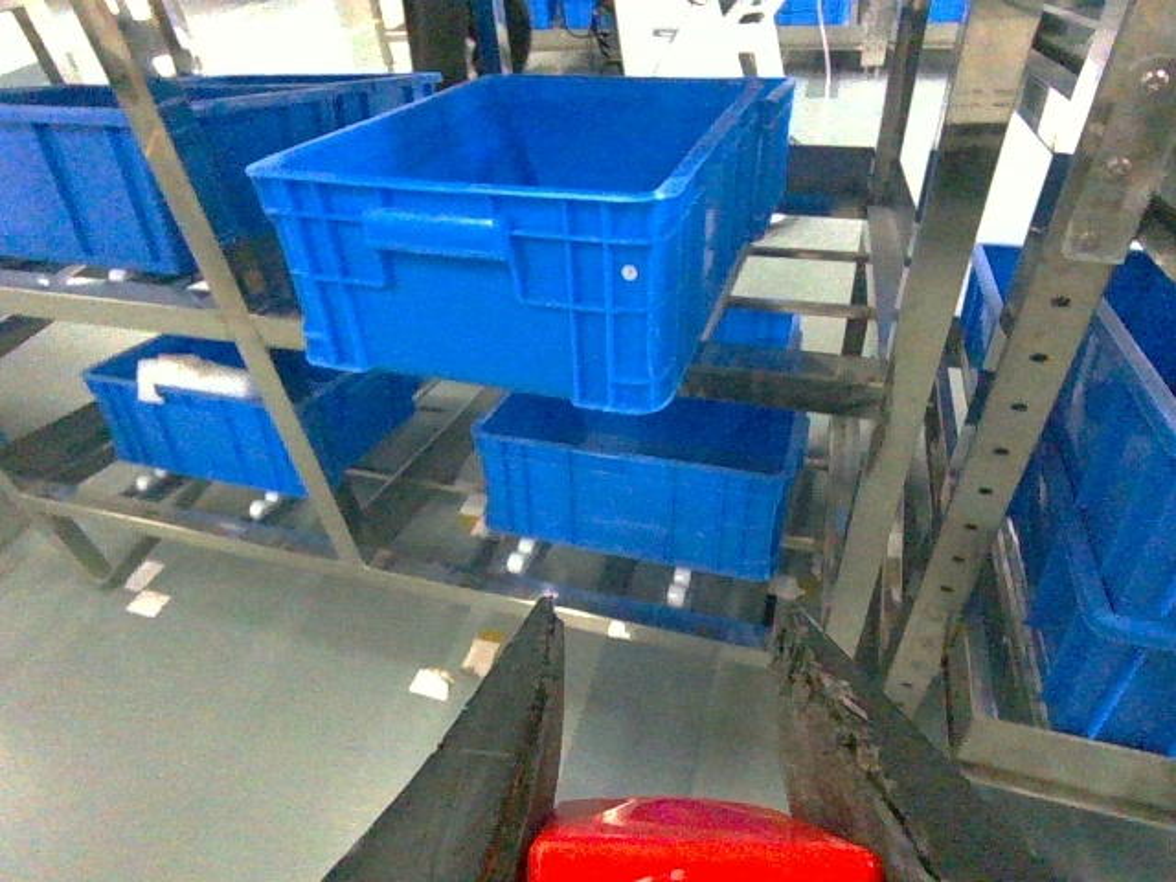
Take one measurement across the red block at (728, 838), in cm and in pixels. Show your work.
Real size: about 3.3 cm
Endpoints: (535, 838), (844, 838)
Size in pixels = 844 - 535 = 309 px
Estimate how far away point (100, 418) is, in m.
1.340
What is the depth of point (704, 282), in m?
0.616
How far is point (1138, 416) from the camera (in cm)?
61.9
